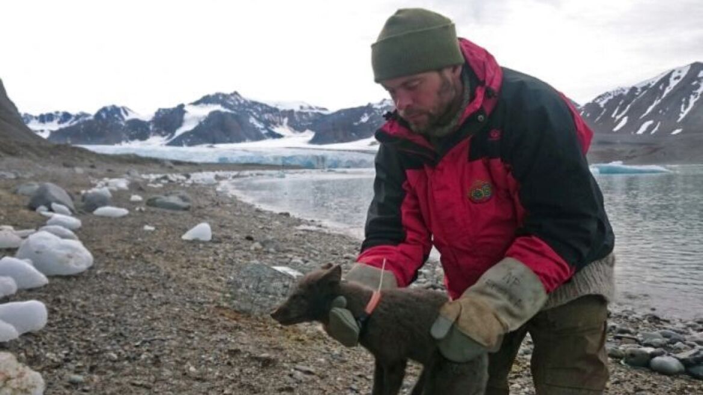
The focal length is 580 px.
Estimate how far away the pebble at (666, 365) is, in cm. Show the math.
Edges: (649, 363), (684, 368)
Real size ~ 28.4 cm
Size in the image = sqrt((684 - 649)**2 + (368 - 363)**2) = 35 px
Depth = focal length * real size / size in the image = 580 * 28.4 / 35 = 470.6 cm
